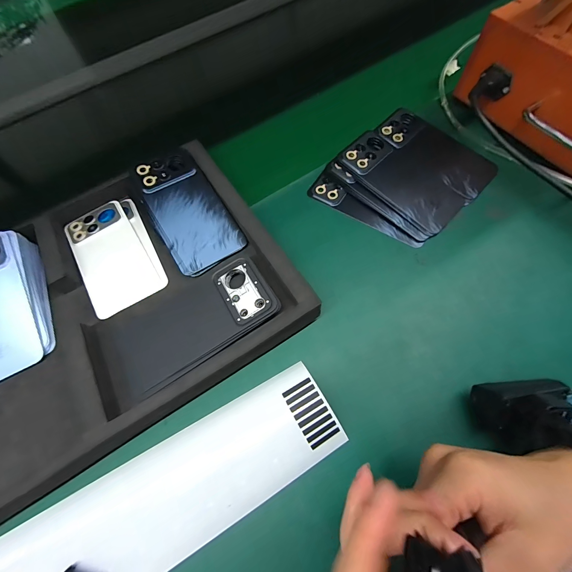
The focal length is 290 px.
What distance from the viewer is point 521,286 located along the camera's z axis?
0.32 m

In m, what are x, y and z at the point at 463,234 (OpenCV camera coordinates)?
(0.210, -0.061, 0.341)

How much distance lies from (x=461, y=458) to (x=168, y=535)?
0.24 meters

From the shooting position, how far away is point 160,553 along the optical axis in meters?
0.24

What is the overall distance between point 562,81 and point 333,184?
26.0 cm

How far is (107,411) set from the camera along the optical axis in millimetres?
240

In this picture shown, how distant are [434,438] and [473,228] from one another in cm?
24.1

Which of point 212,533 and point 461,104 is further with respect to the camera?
point 461,104

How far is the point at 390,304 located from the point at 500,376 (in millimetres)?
117

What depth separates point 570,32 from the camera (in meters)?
0.31

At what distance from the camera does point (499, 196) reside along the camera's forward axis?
35.6 centimetres

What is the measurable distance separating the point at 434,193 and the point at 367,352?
220 millimetres

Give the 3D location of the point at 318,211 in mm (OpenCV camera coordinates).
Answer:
(41, -94, 363)

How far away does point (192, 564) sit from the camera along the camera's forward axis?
24.2 cm

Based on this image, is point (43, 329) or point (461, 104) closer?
point (43, 329)

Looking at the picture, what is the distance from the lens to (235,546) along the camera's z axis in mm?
242

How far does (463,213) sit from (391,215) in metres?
0.09

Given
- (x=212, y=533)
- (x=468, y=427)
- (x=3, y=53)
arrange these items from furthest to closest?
1. (x=3, y=53)
2. (x=468, y=427)
3. (x=212, y=533)

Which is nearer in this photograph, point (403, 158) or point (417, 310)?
point (417, 310)

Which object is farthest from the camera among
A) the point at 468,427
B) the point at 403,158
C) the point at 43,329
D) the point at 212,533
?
the point at 403,158

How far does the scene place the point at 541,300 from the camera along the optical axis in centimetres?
31.3

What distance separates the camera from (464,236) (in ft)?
1.12

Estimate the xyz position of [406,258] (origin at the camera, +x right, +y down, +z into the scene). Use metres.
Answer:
(0.140, -0.032, 0.336)
